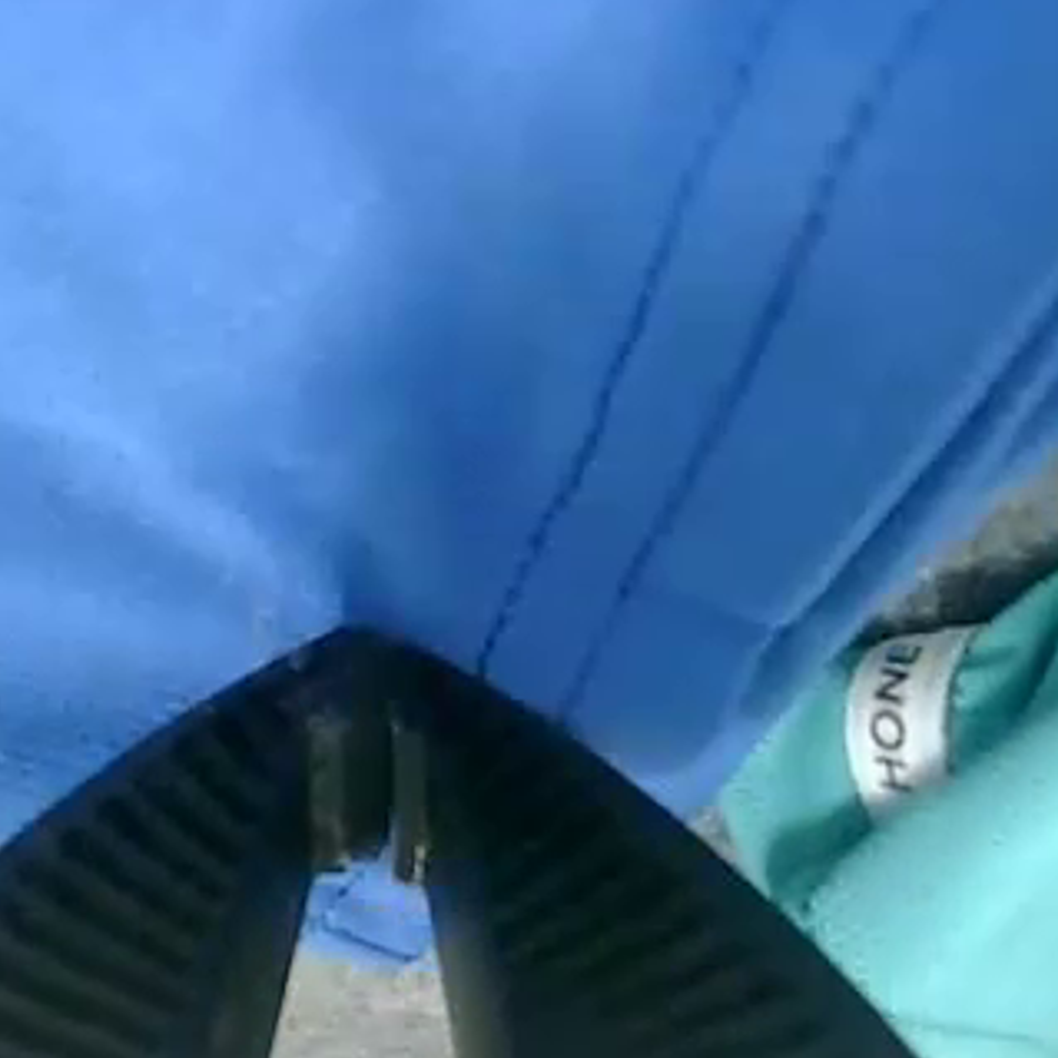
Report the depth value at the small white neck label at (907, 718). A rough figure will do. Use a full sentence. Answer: The distance between the lens and the small white neck label at (907, 718) is 13 cm.
